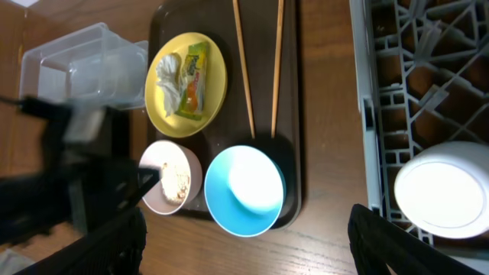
the small white cup at (x=163, y=152) side relative to gripper (left/right) ... Left.
the small white cup at (x=163, y=152) along-axis distance ahead of gripper ... 30.9 centimeters.
